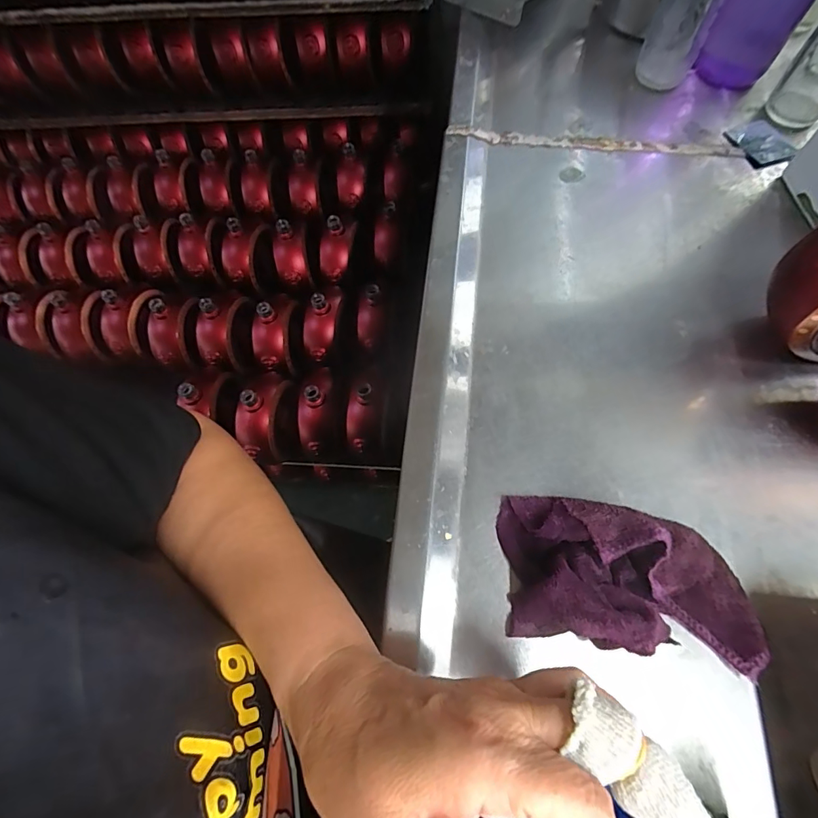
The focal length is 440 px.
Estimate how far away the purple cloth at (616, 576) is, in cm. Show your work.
Opposite edges: (501, 499), (768, 663)
Real span ≈ 18.6 cm
Span in the image = √((768 - 501)² + (663 - 499)²) = 313 px
Distance = focal length × real span / span in the image = 440 × 18.6 / 313 = 26.1 cm
